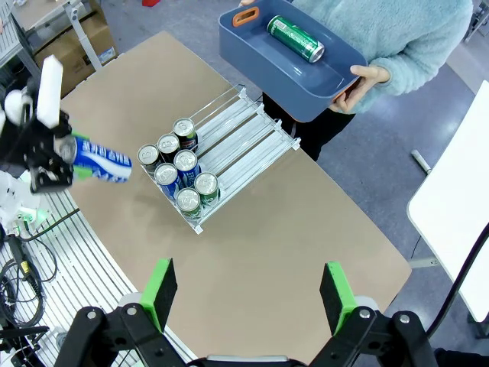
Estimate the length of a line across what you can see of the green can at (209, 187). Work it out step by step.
Actual size ≈ 4.4 cm
Endpoints: (197, 191), (217, 186)
Size in the image = √((217 - 197)² + (191 - 186)²) = 21 px
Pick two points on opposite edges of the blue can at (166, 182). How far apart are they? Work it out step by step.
Actual size ≈ 4.6 cm
Endpoints: (160, 187), (178, 176)
Size in the image = √((178 - 160)² + (187 - 176)²) = 21 px
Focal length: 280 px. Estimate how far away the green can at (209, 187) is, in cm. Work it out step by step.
Depth = focal length × actual size / size in the image = 280 × 4.4 / 21 = 58.7 cm
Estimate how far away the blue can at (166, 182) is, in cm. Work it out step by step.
Depth = focal length × actual size / size in the image = 280 × 4.6 / 21 = 61.3 cm
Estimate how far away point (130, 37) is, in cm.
191.8
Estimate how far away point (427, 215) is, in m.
0.754
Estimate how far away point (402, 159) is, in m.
1.827
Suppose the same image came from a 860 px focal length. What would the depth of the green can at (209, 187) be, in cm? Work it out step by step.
Depth = focal length × actual size / size in the image = 860 × 4.4 / 21 = 180.2 cm
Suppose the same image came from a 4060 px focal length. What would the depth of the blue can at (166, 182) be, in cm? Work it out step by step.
Depth = focal length × actual size / size in the image = 4060 × 4.6 / 21 = 889.3 cm
